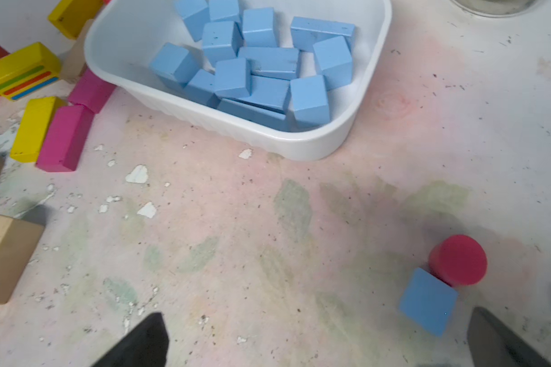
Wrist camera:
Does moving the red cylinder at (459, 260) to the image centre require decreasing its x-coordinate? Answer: yes
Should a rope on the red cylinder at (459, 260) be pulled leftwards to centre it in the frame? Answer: yes
